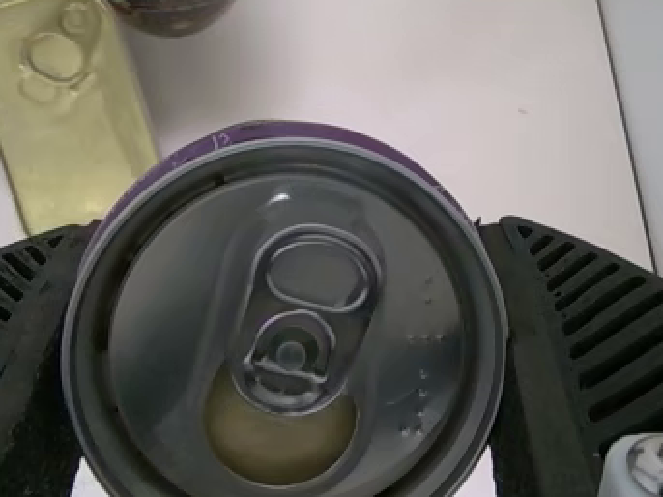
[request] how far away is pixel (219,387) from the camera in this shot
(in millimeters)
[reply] I'd say 95 mm.
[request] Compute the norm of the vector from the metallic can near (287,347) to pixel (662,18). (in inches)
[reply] About 12.4 in.
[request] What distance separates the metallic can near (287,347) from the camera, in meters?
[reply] That's 0.094 m.
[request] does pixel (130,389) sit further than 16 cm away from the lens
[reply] no
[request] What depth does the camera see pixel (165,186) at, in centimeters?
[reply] The depth is 9.2 cm.
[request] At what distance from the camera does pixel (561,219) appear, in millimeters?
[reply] Around 375 mm.
